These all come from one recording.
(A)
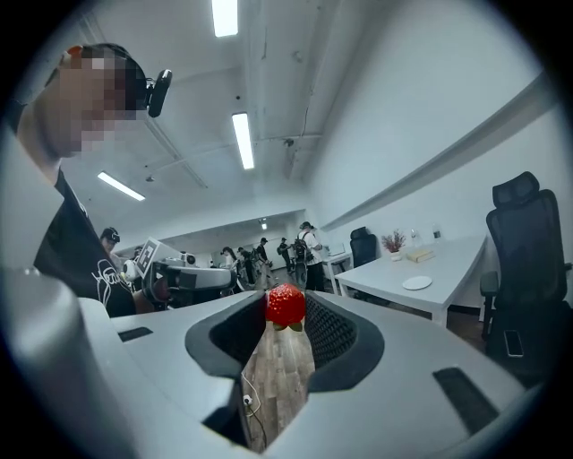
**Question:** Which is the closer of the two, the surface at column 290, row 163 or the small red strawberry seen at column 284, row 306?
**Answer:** The small red strawberry seen at column 284, row 306

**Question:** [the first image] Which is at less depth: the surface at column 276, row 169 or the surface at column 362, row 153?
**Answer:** The surface at column 362, row 153

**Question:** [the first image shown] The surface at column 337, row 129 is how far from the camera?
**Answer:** 1.81 metres

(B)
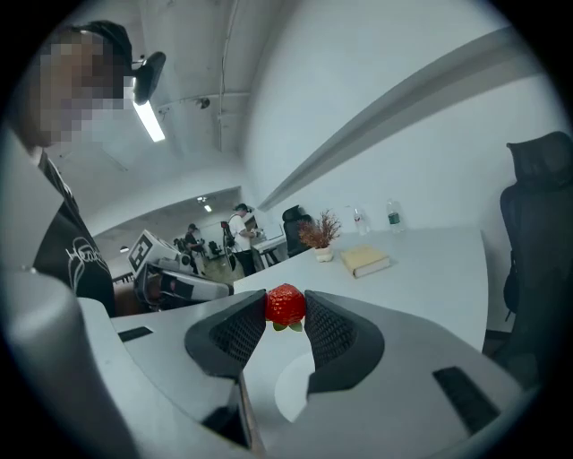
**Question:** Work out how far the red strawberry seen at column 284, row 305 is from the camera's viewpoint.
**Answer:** 0.10 metres

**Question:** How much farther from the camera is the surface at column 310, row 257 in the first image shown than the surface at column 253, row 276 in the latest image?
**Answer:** 1.68 metres

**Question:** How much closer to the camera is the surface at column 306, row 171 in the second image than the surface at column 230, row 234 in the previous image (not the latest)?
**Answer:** 3.57 metres

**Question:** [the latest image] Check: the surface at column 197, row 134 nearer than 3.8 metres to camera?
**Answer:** Yes

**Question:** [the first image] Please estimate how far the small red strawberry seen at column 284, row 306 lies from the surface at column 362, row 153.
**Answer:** 1.98 metres

